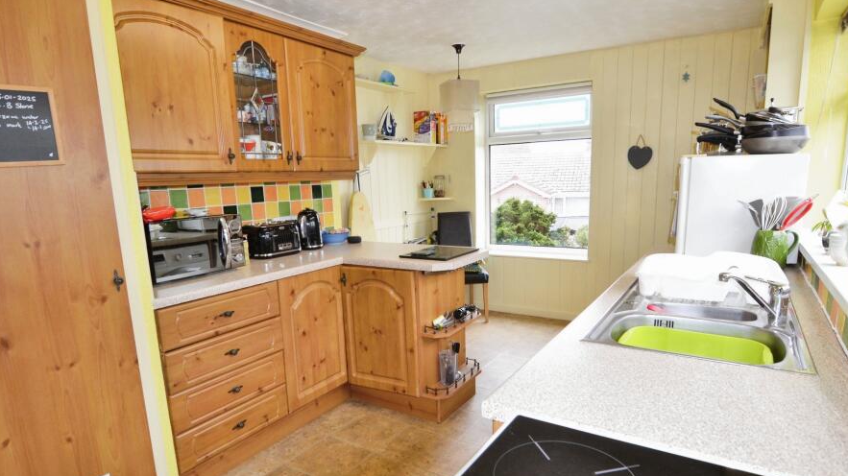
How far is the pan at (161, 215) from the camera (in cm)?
202.6
